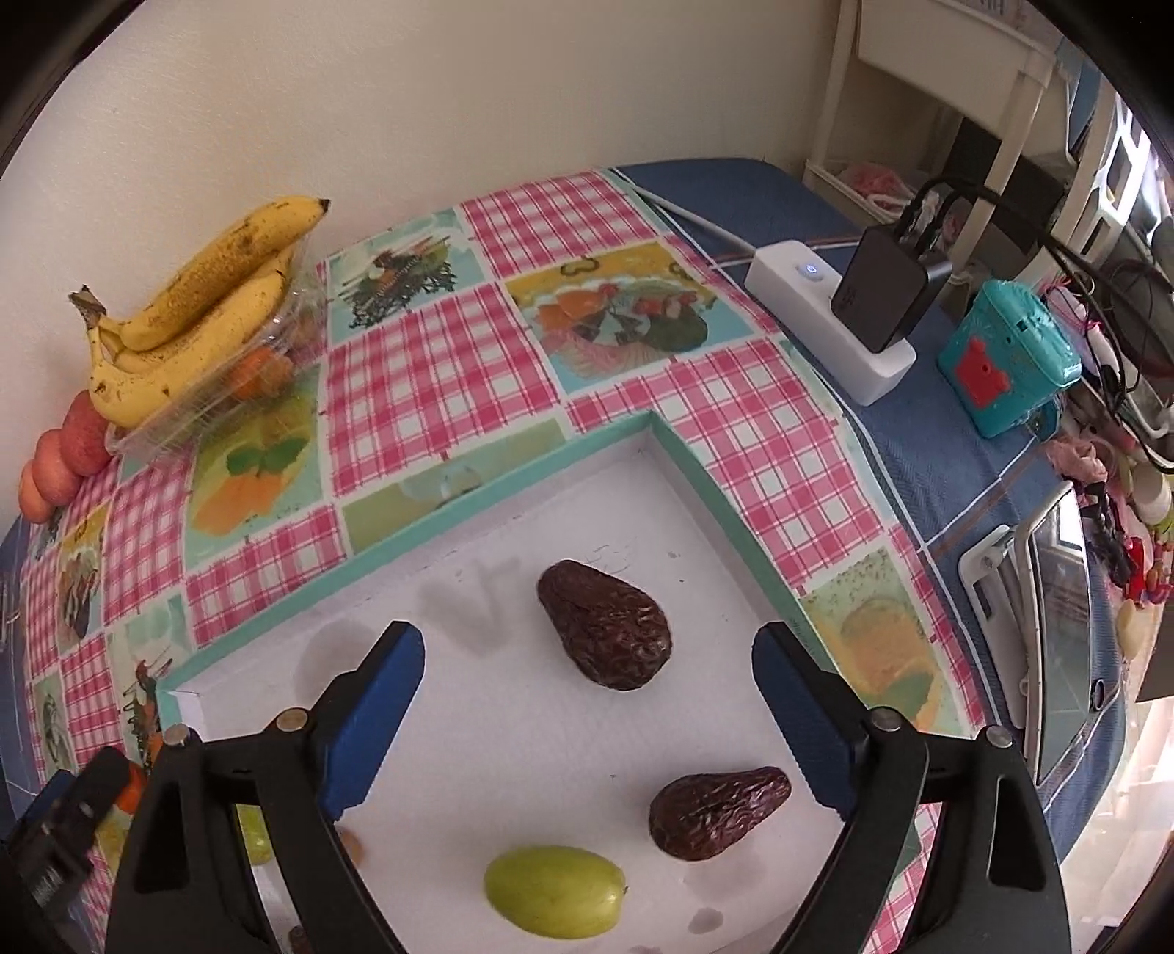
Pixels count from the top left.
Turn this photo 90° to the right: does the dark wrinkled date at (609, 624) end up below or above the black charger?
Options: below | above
above
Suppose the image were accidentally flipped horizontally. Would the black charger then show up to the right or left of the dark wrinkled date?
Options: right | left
left
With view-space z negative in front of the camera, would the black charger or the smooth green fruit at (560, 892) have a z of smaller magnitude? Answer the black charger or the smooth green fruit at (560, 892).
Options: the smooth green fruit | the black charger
the smooth green fruit
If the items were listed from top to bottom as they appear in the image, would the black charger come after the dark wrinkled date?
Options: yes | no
no
